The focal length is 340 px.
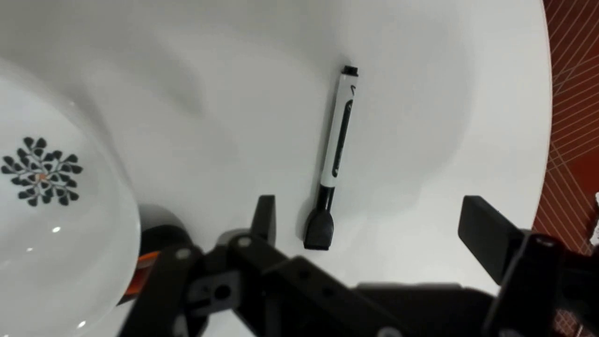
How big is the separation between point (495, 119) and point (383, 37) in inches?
3.75

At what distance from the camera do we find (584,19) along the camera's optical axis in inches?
19.42

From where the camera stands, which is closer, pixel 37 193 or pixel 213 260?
pixel 213 260

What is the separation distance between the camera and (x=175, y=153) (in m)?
0.206

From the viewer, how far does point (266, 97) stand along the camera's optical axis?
20.2 centimetres

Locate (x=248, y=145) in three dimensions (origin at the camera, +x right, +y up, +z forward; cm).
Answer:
(-3.3, 1.5, 21.0)

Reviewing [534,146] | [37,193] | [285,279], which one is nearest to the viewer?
[285,279]

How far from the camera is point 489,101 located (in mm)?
222

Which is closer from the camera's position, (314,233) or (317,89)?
(317,89)

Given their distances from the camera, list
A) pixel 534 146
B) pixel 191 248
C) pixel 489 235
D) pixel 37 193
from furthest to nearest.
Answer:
pixel 534 146, pixel 37 193, pixel 489 235, pixel 191 248

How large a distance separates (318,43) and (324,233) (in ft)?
0.390

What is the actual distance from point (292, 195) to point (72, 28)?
0.151 meters

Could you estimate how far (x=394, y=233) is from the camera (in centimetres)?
24.5

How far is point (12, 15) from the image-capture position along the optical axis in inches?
6.75

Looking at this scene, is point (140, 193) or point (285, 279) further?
point (140, 193)

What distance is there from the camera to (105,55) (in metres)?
0.183

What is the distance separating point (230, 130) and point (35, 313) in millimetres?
141

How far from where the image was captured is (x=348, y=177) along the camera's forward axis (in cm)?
22.6

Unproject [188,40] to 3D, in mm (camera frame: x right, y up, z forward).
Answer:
(-62, 71, 186)

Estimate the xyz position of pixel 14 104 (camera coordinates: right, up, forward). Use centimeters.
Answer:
(-14.7, 3.3, 17.5)

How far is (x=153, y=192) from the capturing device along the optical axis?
212mm

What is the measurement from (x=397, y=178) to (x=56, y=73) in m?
0.208
